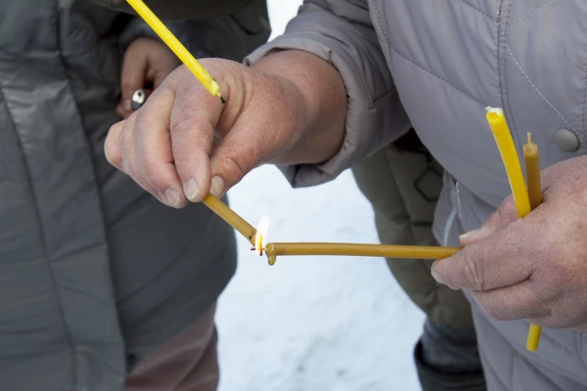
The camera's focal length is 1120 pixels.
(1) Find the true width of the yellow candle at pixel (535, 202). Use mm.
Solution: It's about 8mm across.
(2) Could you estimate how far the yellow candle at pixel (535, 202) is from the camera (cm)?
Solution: 84.2cm, roughly.
